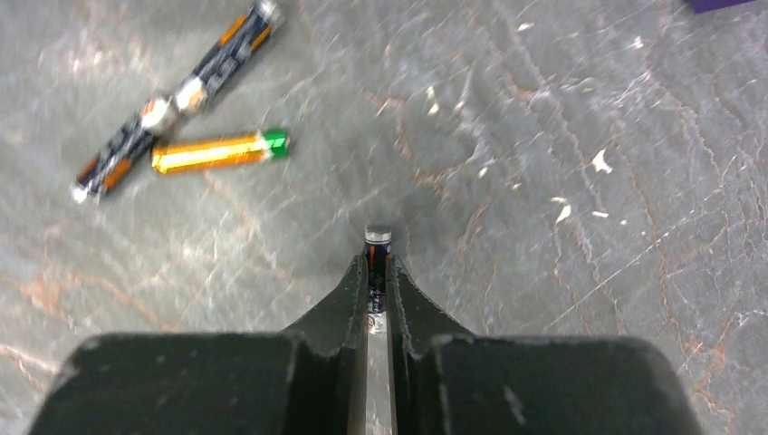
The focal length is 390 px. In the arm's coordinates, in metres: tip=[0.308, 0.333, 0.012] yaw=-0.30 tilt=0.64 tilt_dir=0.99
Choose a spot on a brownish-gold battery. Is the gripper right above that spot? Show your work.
Brownish-gold battery: pixel (254, 147)
Where the gripper would land: (375, 258)
Gap right in the picture ≈ -0.041 m
Gap up in the picture ≈ 0.045 m
Picture right, in the arm's axes = (cos(yaw), sin(yaw)) = (cos(-0.30), sin(-0.30)) = (0.955, -0.296)
Picture up, in the arm's axes = (-sin(yaw), cos(yaw)) = (0.296, 0.955)
Move = gap right × picture right + gap up × picture up = -0.041 × (0.955, -0.296) + 0.045 × (0.296, 0.955) = (-0.026, 0.055) m
Goal = tip + move = (0.308, 0.333) + (-0.026, 0.055) = (0.282, 0.388) m
Distance to move = √((-0.026)² + 0.055²) = 0.061 m
Lined up (within 0.02 m)? 0.061 ≥ 0.02, so no
